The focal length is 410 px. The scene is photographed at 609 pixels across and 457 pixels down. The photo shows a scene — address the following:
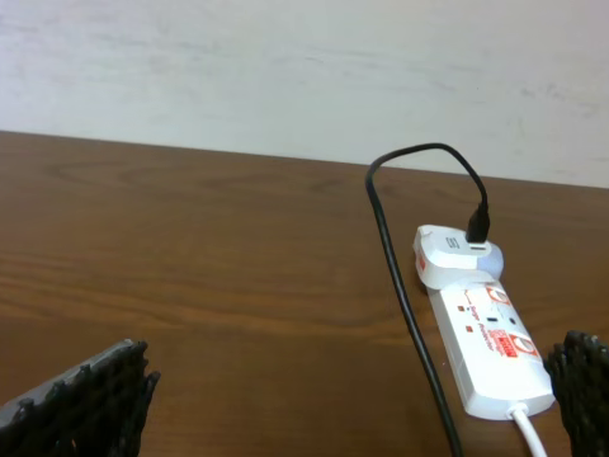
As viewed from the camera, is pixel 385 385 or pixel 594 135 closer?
pixel 385 385

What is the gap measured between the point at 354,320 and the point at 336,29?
1.253 ft

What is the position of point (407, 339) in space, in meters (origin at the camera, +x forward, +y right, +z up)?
(0.316, 0.081, -0.087)

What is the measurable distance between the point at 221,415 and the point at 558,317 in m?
0.289

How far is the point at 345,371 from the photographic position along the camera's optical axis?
289 millimetres

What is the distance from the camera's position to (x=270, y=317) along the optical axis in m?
0.330

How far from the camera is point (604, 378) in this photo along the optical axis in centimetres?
7.4

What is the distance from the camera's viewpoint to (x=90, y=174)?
523mm

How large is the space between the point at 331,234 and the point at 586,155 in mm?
431

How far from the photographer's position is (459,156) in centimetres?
56.3

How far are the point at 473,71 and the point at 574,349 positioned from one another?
536 mm

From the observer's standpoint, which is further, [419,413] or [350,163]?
[350,163]

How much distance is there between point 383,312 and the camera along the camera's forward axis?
34.0 cm

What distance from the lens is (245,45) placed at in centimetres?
54.1

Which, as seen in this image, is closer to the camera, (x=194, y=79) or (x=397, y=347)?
(x=397, y=347)

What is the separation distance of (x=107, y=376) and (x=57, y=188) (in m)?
0.475

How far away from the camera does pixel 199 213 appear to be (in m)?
0.460

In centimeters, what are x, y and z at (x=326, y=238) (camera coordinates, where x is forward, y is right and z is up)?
(43.2, 2.4, -1.0)

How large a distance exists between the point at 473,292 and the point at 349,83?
35.1 cm

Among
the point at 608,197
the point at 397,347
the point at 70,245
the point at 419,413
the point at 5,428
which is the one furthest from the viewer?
the point at 608,197

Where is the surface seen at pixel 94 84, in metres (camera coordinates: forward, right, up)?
(0.570, -0.278, 0.192)

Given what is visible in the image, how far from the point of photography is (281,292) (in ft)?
1.172

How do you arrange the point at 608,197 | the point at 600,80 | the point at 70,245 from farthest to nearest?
the point at 608,197 > the point at 600,80 > the point at 70,245
